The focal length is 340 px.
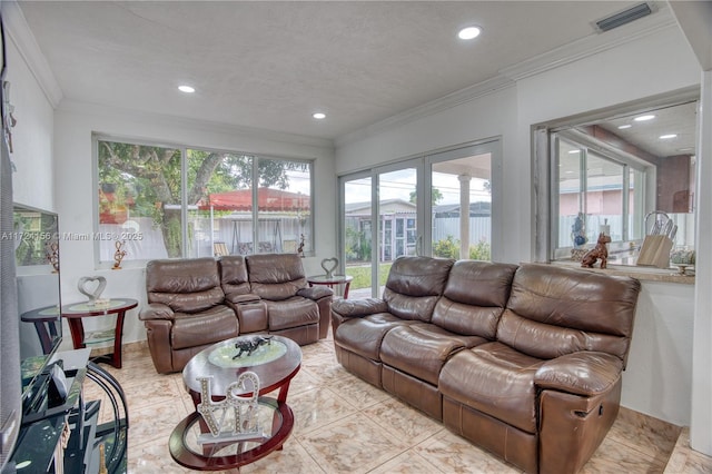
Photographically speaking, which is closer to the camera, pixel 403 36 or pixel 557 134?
pixel 403 36

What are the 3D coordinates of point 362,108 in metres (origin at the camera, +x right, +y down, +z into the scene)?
(0.07, -1.49, 3.91)

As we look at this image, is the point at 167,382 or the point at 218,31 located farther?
the point at 167,382

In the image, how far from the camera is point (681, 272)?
2.15m

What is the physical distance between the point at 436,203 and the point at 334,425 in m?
2.60

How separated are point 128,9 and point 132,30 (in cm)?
26

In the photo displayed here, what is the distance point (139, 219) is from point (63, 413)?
11.3 ft

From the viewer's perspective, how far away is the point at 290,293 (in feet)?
14.1

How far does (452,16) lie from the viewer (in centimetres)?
214

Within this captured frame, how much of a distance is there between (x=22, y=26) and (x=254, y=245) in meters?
3.21

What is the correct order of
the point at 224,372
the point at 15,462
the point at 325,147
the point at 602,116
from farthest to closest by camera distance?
the point at 325,147
the point at 602,116
the point at 224,372
the point at 15,462

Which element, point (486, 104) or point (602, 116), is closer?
point (602, 116)

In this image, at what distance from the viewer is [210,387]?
189 centimetres

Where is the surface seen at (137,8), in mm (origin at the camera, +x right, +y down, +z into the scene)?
(-1318, -1378, 2039)

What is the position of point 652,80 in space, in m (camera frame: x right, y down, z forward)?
(1.96, -1.03, 2.23)

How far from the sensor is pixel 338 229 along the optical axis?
18.2ft

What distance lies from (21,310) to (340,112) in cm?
351

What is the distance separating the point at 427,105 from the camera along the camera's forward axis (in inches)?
147

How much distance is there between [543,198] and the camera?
2988mm

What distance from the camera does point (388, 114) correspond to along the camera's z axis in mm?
4117

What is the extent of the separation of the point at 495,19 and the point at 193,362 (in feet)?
9.86

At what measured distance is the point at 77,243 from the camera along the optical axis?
3.62m

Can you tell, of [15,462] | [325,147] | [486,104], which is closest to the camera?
[15,462]
